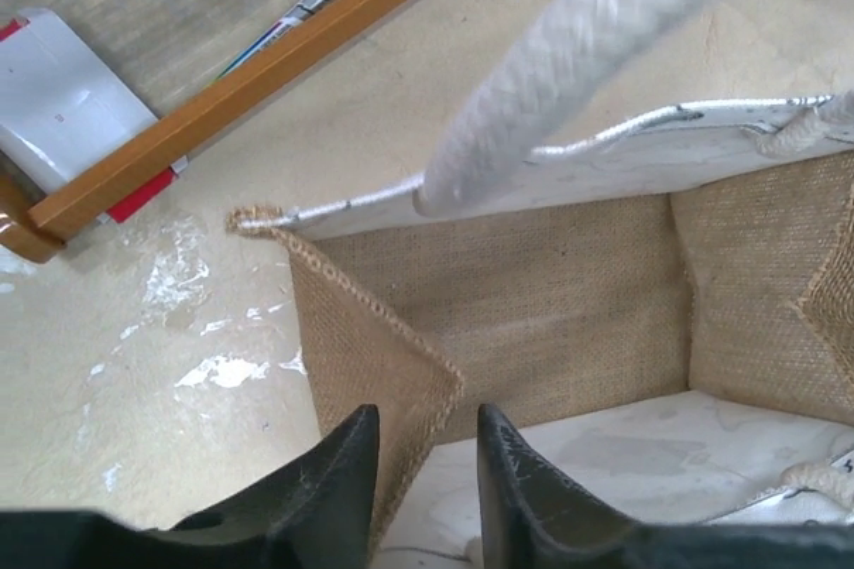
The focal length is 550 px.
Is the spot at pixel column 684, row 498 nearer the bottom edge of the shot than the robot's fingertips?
yes
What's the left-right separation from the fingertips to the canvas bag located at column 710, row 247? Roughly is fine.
0.13 meters right
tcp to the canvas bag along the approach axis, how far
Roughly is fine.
0.12 meters
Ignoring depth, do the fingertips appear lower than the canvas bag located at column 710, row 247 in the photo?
yes
